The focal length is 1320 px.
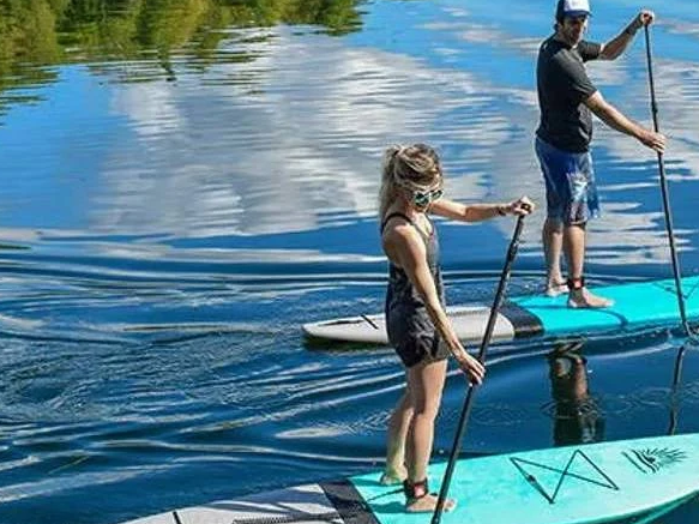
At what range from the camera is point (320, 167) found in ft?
60.0

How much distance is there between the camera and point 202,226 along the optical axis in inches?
597

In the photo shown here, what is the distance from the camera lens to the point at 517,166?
712 inches

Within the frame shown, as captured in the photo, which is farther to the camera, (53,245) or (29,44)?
(29,44)

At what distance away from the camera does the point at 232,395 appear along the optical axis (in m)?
10.2

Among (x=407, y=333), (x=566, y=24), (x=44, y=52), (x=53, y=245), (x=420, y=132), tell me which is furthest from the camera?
(x=44, y=52)

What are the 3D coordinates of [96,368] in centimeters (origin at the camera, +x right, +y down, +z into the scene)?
(-201, 84, 1075)

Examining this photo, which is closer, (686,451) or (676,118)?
(686,451)

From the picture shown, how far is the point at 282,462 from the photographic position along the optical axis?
9.15 metres

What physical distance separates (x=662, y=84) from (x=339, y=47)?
8.32 m

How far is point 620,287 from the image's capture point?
12.4 metres

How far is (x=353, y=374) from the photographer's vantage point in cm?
1066

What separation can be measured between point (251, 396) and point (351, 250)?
164 inches

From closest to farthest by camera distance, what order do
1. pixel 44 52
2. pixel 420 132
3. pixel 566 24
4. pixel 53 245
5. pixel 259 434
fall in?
1. pixel 259 434
2. pixel 566 24
3. pixel 53 245
4. pixel 420 132
5. pixel 44 52

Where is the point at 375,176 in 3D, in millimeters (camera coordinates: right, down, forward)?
(354, -1141, 17681)

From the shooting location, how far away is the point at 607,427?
32.0 feet

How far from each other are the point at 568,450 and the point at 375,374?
2291 millimetres

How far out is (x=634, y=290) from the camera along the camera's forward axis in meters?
12.2

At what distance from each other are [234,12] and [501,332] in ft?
88.4

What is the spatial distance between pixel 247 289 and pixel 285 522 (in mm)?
5015

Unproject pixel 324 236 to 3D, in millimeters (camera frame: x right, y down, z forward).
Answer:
(-275, -281, 14686)

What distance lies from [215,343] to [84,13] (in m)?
26.7

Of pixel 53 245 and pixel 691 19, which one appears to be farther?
pixel 691 19
